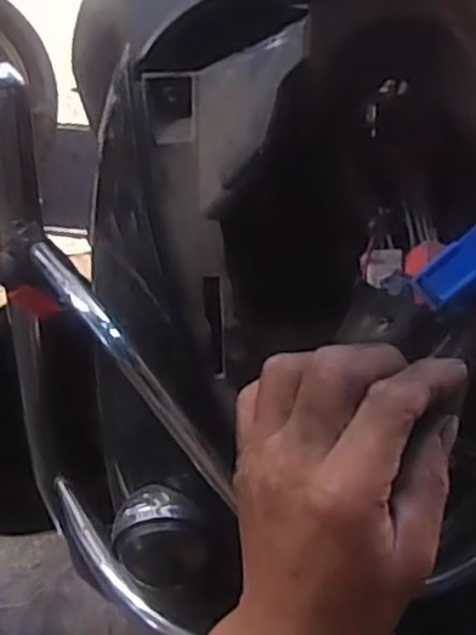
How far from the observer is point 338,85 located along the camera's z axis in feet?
1.168

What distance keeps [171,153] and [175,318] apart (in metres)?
0.073

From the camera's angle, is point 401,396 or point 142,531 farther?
point 142,531

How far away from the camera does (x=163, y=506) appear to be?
390 mm

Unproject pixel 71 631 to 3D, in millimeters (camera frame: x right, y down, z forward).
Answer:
(-229, 430, 965)

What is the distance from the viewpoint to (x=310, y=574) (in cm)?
26.4

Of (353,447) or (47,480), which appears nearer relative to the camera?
(353,447)

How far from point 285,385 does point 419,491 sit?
6.8 cm

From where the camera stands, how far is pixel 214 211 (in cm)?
34.6

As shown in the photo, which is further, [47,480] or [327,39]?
[47,480]

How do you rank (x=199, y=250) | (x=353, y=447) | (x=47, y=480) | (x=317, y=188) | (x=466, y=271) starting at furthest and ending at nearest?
1. (x=47, y=480)
2. (x=317, y=188)
3. (x=199, y=250)
4. (x=466, y=271)
5. (x=353, y=447)

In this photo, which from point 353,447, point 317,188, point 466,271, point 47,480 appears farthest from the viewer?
point 47,480

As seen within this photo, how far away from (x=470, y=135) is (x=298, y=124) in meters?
0.077

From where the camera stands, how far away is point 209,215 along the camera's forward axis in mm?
346

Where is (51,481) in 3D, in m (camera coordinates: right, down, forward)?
(-0.124, 0.109, 0.482)

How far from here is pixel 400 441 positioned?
27.2 centimetres

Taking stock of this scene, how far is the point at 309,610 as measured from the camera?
265 mm

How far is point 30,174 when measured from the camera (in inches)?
15.45

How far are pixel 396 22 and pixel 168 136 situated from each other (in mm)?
106

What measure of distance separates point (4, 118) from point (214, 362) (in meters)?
0.155

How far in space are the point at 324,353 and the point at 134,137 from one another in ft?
0.462

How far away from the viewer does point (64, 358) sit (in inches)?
16.71

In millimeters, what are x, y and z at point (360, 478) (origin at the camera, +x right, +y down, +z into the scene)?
(44, 59, 263)
